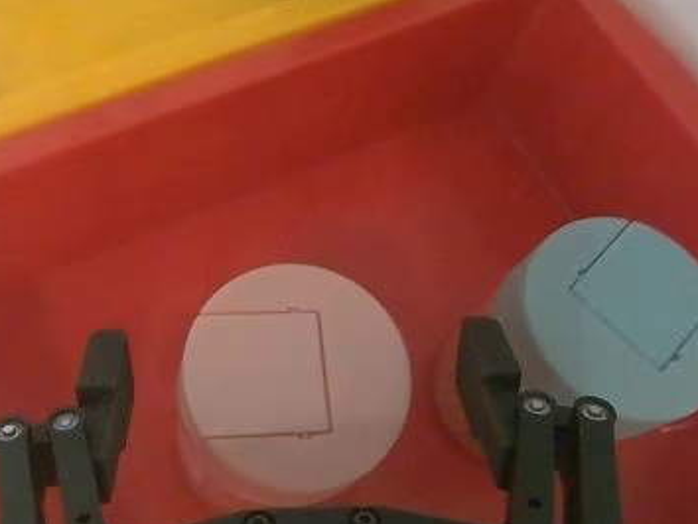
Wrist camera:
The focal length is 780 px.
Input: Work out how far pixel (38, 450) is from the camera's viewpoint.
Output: 14.4 cm.
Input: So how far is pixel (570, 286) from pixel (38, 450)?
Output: 12.0 cm.
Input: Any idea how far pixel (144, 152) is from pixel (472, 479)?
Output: 13.6 cm.
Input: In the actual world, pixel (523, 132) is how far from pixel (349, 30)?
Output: 9.2 cm.
